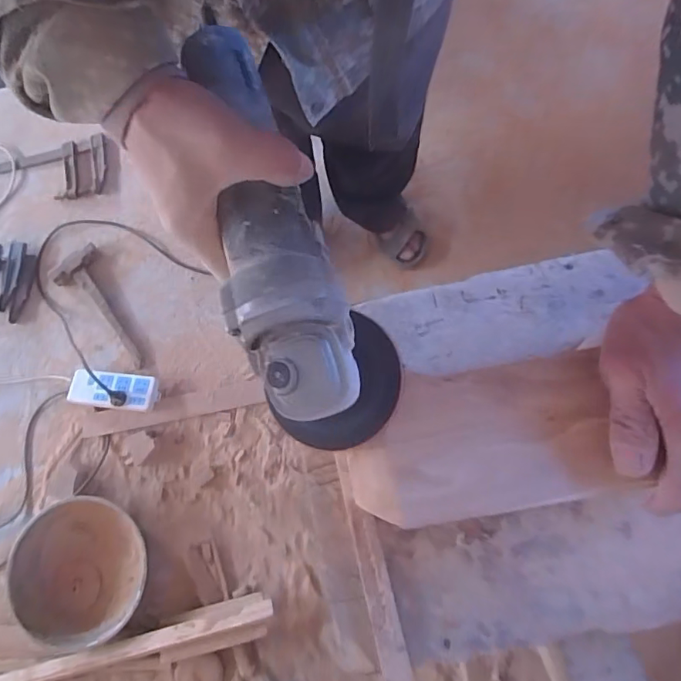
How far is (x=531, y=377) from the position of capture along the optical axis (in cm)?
35.4

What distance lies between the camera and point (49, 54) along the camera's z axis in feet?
0.81

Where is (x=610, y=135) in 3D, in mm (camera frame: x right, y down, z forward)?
(591, -459, 1157)

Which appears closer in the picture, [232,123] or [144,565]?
[232,123]

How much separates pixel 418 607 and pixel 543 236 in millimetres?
988

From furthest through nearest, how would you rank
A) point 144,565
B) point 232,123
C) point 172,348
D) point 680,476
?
point 172,348 > point 144,565 > point 680,476 > point 232,123

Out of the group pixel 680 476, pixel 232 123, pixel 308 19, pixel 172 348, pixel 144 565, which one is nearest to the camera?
pixel 232 123

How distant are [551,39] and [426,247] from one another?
729 mm

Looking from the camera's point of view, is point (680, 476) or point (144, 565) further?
point (144, 565)

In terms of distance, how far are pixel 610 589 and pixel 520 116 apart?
1.09m

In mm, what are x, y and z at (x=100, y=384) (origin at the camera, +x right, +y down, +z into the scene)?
(-518, 90, 1074)

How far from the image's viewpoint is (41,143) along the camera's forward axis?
125.0 centimetres

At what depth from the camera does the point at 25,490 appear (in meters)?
1.10

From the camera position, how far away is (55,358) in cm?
116.4

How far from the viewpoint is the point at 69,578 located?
3.433 feet

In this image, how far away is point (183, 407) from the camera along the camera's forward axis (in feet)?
3.71

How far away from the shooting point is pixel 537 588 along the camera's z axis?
0.44m

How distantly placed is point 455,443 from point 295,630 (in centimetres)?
91.0

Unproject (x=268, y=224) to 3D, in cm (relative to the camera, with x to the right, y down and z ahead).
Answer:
(-4.3, -6.8, 29.0)

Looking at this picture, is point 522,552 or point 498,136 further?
point 498,136

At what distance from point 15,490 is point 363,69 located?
112.0cm

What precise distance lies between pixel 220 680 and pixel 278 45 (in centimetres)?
110.9

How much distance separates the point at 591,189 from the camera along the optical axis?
1169mm
